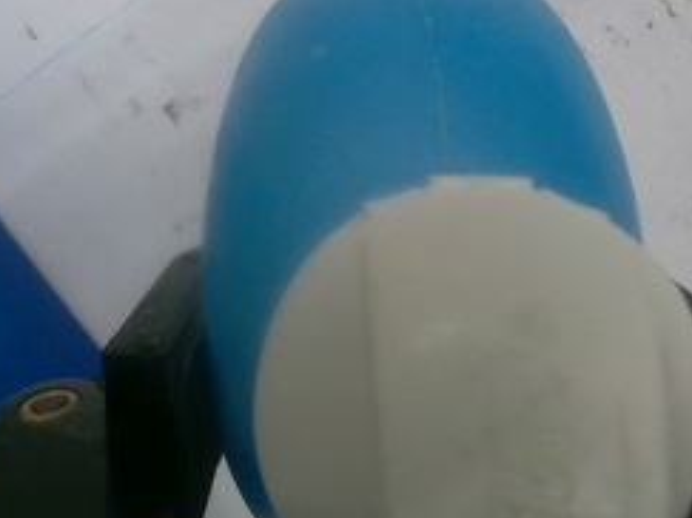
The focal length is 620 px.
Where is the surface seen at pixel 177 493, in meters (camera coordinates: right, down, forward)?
(-0.020, 0.028, 0.075)

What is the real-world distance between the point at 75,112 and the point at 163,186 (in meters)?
0.042

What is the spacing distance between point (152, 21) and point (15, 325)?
11.6 centimetres

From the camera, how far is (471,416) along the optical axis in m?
0.052

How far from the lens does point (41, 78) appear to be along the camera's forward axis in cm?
22.3

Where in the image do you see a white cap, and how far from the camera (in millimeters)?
[482, 385], 53 millimeters

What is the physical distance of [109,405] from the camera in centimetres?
7.2

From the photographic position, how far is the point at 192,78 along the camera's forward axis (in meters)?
0.224

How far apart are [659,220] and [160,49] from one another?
196mm

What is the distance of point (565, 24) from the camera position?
0.219m

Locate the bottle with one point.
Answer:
(411, 86)

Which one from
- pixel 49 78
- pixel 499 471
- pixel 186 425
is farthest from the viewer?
pixel 49 78

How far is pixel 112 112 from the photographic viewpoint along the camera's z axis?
22.5 centimetres

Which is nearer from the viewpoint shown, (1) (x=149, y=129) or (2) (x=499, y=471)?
(2) (x=499, y=471)

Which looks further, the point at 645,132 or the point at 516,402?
the point at 645,132

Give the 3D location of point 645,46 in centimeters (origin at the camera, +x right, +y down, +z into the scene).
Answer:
(11.1, -7.9, 22.6)

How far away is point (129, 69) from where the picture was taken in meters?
0.224

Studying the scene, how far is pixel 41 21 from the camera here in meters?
0.221

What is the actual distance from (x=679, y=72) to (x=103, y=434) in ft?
0.778
